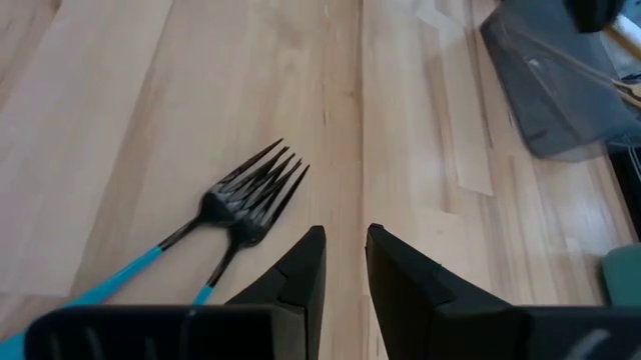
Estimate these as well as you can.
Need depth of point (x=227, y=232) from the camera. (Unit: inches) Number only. 6.4
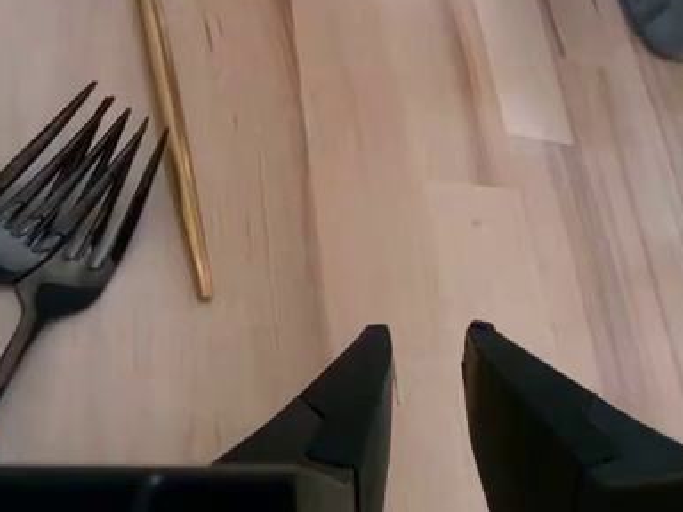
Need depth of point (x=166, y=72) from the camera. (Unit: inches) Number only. 7.1
